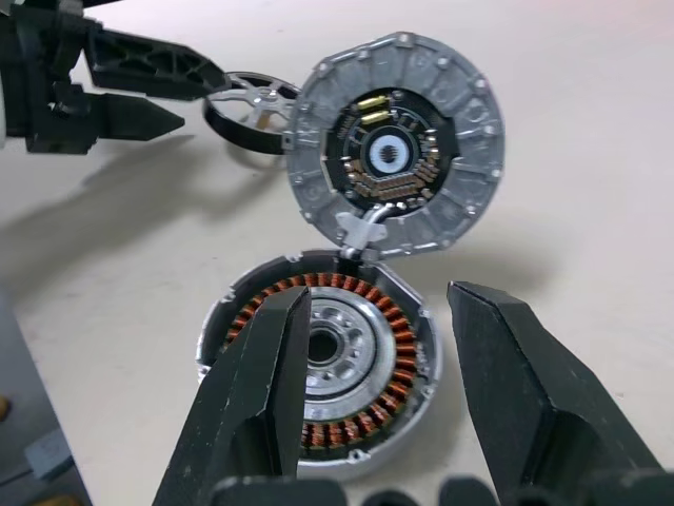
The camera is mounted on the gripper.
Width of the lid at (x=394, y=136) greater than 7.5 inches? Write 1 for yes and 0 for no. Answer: 0
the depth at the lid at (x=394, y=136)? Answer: ~174 millimeters
